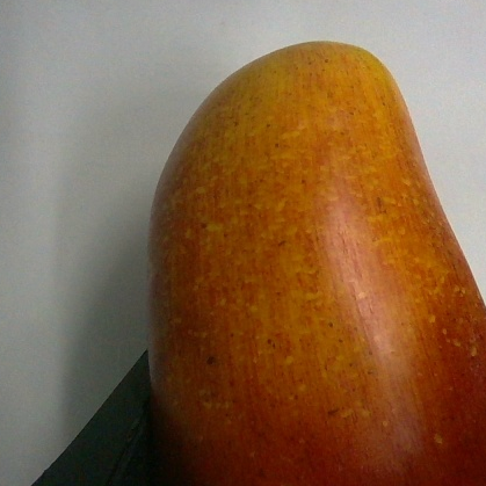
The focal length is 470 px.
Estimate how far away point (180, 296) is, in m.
0.065
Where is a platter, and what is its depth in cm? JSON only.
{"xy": [7, 131], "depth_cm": 12.2}
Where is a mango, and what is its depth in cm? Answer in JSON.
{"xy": [319, 306], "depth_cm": 5.9}
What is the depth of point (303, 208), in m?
0.063
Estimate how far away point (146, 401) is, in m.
0.074
